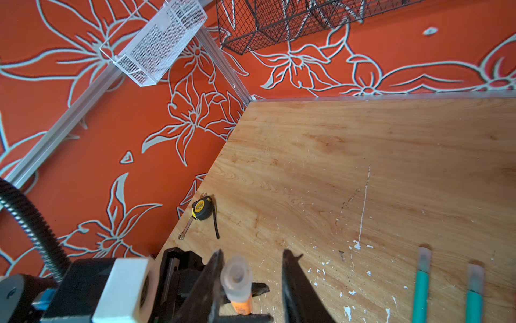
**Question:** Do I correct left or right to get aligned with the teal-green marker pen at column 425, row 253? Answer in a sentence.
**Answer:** I'd say right.

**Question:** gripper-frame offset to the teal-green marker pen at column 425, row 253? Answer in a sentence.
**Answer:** Move 0.288m right, 0.180m down and 0.133m forward.

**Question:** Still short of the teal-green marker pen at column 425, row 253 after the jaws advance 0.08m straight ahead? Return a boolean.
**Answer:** True

